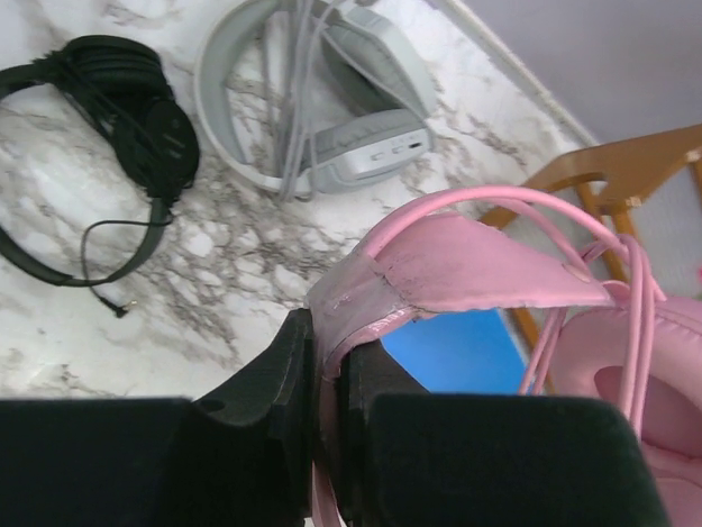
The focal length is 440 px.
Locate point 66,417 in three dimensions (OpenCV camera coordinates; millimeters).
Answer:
(-21, 12, 33)

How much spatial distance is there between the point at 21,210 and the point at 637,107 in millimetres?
630

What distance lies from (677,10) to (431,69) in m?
0.22

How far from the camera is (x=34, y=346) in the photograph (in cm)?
34.8

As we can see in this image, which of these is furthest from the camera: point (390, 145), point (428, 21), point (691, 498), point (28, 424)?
point (428, 21)

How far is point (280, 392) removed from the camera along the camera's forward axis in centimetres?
7.9

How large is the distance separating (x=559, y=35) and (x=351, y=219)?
30.5cm

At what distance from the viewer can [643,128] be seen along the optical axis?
20.96 inches

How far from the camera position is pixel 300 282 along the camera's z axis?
43.5 centimetres

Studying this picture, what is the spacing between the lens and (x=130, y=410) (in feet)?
0.11

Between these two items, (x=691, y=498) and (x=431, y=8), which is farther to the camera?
(x=431, y=8)

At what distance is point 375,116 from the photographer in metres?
0.35

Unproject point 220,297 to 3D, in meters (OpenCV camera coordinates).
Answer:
(-0.120, 0.031, 0.405)

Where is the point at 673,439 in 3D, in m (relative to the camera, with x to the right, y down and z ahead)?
(0.149, 0.081, 0.199)

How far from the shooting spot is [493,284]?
0.379 feet

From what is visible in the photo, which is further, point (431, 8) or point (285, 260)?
point (431, 8)

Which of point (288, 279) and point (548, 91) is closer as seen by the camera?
point (288, 279)

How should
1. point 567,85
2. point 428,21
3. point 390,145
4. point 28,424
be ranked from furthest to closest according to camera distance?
point 567,85 → point 428,21 → point 390,145 → point 28,424

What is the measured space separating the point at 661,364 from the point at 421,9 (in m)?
0.43

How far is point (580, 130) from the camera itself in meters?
0.58

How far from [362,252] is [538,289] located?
0.05 meters

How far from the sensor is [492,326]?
20.49 inches

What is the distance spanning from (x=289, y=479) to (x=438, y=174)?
0.46 m
